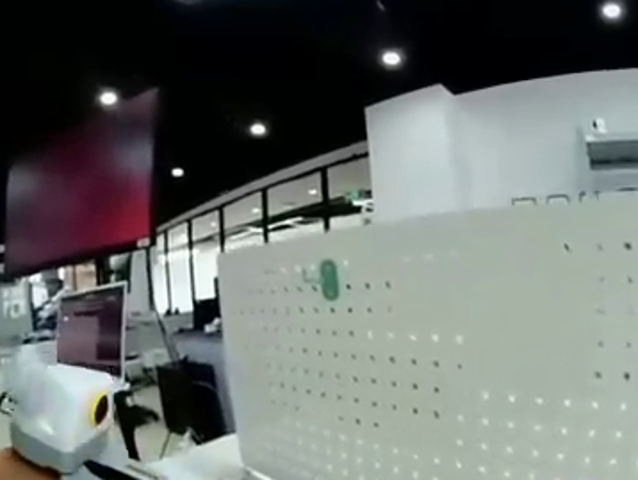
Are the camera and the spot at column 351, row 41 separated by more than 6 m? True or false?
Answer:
False
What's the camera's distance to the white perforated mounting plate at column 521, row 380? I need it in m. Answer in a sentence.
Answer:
Along the camera's viewing axis, the white perforated mounting plate at column 521, row 380 is 0.27 m out.
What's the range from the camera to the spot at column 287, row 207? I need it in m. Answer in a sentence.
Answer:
The spot at column 287, row 207 is at a depth of 4.78 m.
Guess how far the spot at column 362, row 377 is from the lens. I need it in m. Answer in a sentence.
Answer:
From the viewpoint of this photo, the spot at column 362, row 377 is 0.39 m away.
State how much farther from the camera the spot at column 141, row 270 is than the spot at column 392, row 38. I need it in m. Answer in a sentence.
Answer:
The spot at column 141, row 270 is more remote from the camera than the spot at column 392, row 38 by 2.41 m.
